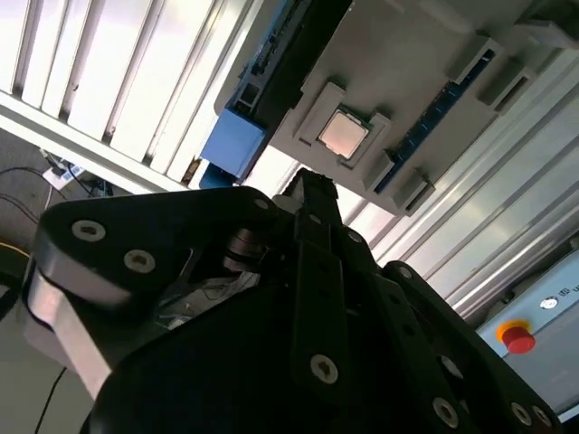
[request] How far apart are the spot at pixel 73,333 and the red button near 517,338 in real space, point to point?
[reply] Somewhere around 43.2 centimetres.
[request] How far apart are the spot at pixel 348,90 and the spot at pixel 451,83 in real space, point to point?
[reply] Somewhere around 8.1 centimetres.
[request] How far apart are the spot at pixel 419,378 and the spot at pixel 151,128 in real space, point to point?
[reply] Somewhere around 31.6 centimetres.
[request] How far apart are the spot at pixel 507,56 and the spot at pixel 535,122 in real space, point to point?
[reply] Somewhere around 7.4 centimetres.
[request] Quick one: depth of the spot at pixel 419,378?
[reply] 7.1 centimetres from the camera.
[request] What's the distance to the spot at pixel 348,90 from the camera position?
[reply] Roughly 29.2 centimetres.
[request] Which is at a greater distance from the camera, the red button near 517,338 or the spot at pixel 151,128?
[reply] The more distant is the red button near 517,338.
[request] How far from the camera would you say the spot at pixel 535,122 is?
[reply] 31.1 centimetres or so.
